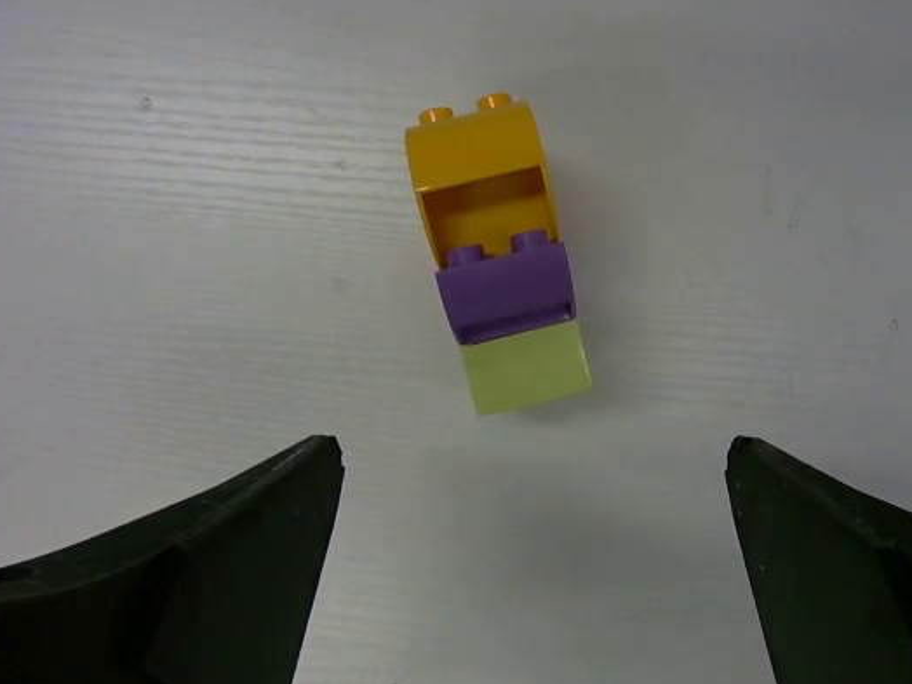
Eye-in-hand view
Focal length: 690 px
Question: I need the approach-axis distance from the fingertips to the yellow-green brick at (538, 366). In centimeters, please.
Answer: ~3.2 cm.

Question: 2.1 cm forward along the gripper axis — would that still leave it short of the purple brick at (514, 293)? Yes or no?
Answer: Yes.

